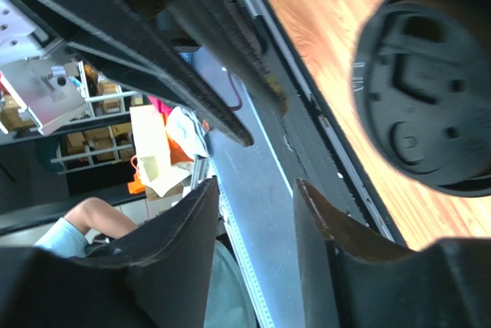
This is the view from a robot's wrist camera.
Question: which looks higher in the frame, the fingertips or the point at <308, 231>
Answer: The fingertips.

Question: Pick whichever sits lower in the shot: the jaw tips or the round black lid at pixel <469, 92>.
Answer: The jaw tips.

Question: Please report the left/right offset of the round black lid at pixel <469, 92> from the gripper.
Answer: 0.071 m right.

